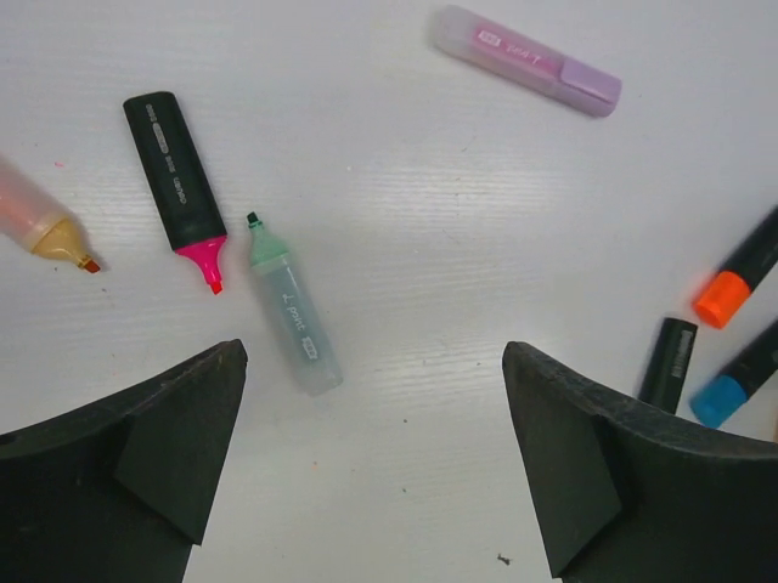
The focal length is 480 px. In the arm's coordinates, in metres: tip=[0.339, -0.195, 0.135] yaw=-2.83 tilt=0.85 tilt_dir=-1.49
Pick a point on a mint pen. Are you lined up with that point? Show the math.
Mint pen: at (306, 340)
Going straight down, the gripper lands at: (326, 312)
Gap right in the picture ≈ -0.012 m
Gap up in the picture ≈ -0.014 m
Picture right, in the arm's axes = (cos(yaw), sin(yaw)) = (cos(-2.83), sin(-2.83)) = (-0.952, -0.307)
Picture up, in the arm's axes = (-sin(yaw), cos(yaw)) = (0.307, -0.952)
Move = gap right · picture right + gap up · picture up = -0.012 · (-0.952, -0.307) + (-0.014) · (0.307, -0.952) = (0.007, 0.017) m
Target = tip + move = (0.339, -0.195) + (0.007, 0.017) = (0.346, -0.178) m
Distance to move = √(0.007² + 0.017²) = 0.018 m
Lined up (within 0.02 m)? 0.018 < 0.02, so yes
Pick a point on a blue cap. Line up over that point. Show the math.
Blue cap: at (722, 397)
Going straight down, the gripper lands at: (326, 312)
Gap right in the picture ≈ 0.273 m
Gap up in the picture ≈ -0.068 m
Picture right, in the arm's axes = (cos(yaw), sin(yaw)) = (cos(-2.83), sin(-2.83)) = (-0.952, -0.307)
Picture up, in the arm's axes = (-sin(yaw), cos(yaw)) = (0.307, -0.952)
Move = gap right · picture right + gap up · picture up = 0.273 · (-0.952, -0.307) + (-0.068) · (0.307, -0.952) = (-0.281, -0.019) m
Target = tip + move = (0.339, -0.195) + (-0.281, -0.019) = (0.058, -0.214) m
Distance to move = √((-0.281)² + (-0.019)²) = 0.282 m
Lined up already (within 0.02 m)? 0.282 ≥ 0.02, so no
